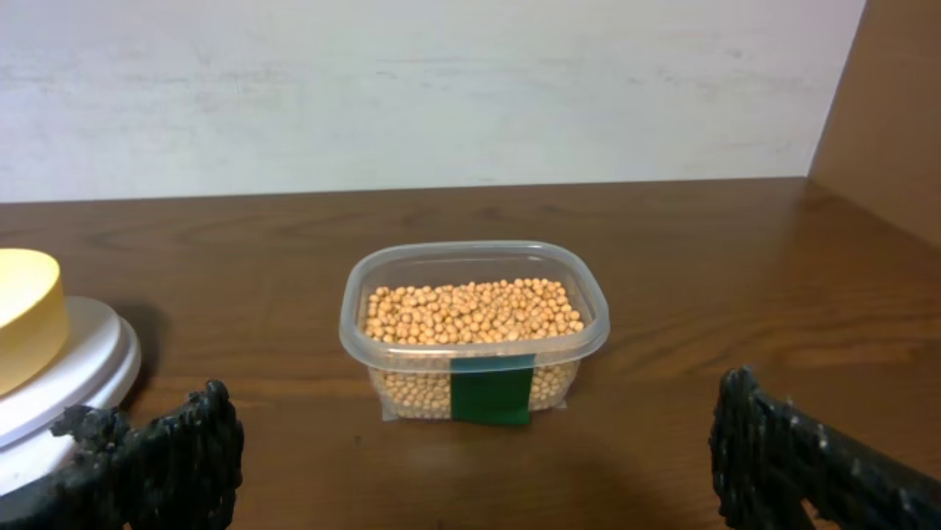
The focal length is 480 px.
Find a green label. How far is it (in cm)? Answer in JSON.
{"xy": [488, 392], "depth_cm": 27.8}
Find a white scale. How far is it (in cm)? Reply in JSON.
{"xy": [86, 377], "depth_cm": 28.1}
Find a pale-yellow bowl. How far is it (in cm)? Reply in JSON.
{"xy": [34, 317], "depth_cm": 26.5}
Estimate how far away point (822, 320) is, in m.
0.387
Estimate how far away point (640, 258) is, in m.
0.472
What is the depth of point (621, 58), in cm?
55.3
